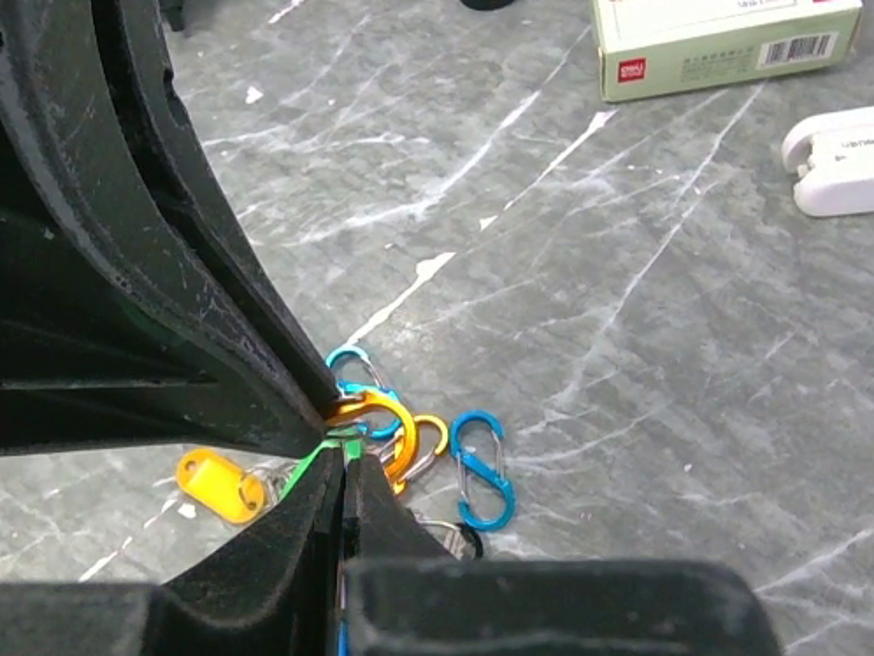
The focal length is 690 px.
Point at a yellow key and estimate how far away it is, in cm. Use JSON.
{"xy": [209, 477], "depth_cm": 31.5}
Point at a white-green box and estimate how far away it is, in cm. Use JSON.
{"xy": [676, 27], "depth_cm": 32.7}
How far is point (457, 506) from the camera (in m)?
0.29
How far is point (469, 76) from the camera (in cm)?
39.2
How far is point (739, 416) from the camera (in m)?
0.28
